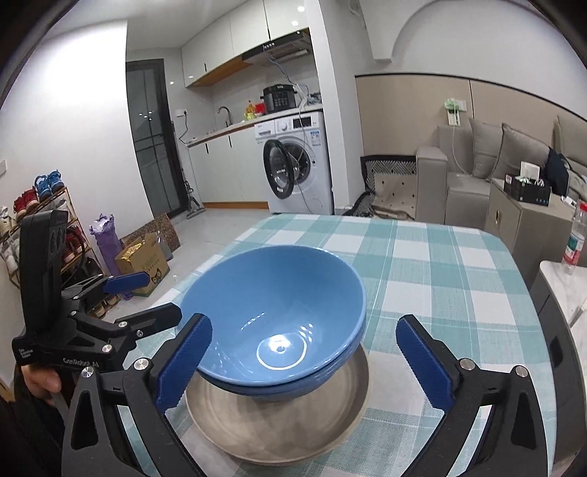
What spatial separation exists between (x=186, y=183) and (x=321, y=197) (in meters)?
1.738

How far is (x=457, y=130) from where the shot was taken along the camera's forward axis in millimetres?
1241

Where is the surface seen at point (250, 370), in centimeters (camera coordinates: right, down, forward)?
(-5.2, 11.4, 19.6)

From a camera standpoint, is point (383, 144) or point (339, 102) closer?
point (339, 102)

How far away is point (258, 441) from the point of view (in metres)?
0.154

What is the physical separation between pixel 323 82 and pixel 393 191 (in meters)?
1.167

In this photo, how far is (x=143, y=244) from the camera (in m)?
1.152

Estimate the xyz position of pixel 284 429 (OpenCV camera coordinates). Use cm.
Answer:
(-1.8, 16.7, 16.6)

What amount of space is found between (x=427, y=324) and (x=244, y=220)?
1.953 metres

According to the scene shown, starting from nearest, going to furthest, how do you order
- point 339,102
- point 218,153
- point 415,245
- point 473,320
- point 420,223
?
point 473,320 < point 415,245 < point 420,223 < point 339,102 < point 218,153

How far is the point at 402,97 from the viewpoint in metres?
1.428

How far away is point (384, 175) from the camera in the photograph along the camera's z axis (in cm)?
189.4

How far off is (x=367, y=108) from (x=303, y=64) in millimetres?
811

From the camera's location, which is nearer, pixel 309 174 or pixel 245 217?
pixel 309 174

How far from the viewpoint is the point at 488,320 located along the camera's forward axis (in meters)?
0.235

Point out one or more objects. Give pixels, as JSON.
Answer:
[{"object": "shoe rack", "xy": [68, 211]}]

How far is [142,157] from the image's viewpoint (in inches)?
71.89

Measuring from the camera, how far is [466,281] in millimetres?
315
